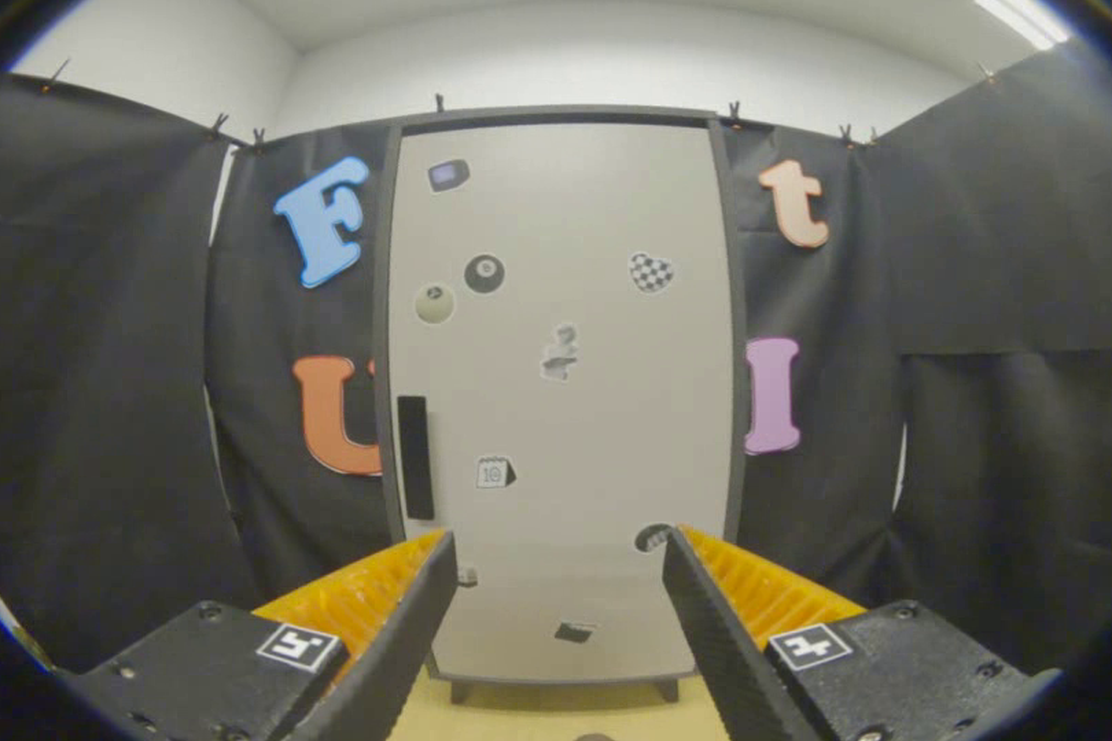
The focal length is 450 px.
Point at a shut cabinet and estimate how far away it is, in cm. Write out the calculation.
Position in the image: (560, 412)
Edges: (389, 403), (740, 399)
Size in pixels = √((740 - 389)² + (403 - 399)²) = 351 px
Physical size ≈ 36.4 cm
Depth = focal length · physical size / size in pixels = 450 · 36.4 / 351 = 46.7 cm
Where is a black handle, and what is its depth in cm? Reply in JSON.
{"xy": [413, 457], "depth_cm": 44.2}
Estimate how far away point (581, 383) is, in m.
0.449
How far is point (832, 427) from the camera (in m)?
0.985
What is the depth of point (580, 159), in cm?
44.1
